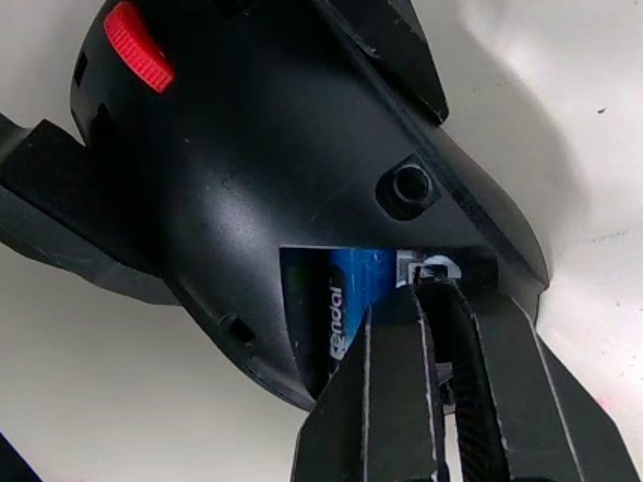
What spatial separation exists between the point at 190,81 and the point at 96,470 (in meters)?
0.113

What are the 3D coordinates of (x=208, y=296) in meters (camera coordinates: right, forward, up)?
(-0.021, 0.111, -0.010)

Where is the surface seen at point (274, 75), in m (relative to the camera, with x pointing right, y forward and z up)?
(-0.008, 0.101, 0.028)

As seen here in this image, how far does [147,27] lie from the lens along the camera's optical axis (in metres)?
0.110

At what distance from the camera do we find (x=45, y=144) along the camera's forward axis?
11.7 centimetres

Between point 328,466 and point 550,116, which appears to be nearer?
point 328,466

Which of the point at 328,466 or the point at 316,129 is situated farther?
the point at 316,129

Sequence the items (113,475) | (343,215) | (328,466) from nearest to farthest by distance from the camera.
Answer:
(328,466) → (343,215) → (113,475)

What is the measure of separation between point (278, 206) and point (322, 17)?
0.032 meters

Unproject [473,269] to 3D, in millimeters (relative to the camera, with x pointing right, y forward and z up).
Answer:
(27, 101, -5)

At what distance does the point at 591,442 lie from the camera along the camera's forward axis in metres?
0.060

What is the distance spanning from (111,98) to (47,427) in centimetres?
9.9

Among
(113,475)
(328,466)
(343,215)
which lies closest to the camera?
(328,466)

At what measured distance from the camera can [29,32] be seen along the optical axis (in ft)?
0.463

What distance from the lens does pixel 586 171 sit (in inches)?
4.30

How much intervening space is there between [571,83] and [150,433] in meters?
0.129

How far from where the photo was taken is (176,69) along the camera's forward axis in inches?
4.20

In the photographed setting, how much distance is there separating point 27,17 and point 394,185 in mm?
99

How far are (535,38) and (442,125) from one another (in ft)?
0.077

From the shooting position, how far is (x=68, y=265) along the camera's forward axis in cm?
11.1

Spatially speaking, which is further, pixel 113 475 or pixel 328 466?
pixel 113 475

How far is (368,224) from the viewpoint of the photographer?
0.318ft

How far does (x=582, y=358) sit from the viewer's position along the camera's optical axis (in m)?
0.116
